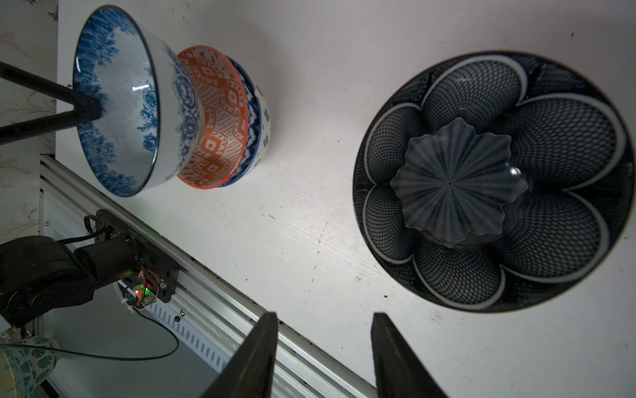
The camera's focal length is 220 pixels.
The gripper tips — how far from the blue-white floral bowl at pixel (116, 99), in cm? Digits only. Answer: 22.9
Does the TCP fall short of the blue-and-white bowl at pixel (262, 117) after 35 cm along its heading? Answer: No
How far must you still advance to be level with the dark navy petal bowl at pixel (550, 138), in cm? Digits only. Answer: 5.0
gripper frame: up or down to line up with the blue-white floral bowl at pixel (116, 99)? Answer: up
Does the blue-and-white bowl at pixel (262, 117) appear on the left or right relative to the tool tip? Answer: left
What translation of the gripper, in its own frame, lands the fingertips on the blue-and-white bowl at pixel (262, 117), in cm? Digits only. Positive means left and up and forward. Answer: 5.2, 5.8, 14.7
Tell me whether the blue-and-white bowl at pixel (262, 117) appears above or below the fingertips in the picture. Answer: Above
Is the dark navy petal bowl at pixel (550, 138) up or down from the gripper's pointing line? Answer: up
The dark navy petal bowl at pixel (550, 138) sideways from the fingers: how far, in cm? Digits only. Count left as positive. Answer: -11.5
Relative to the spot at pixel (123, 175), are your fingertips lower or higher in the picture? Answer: Lower
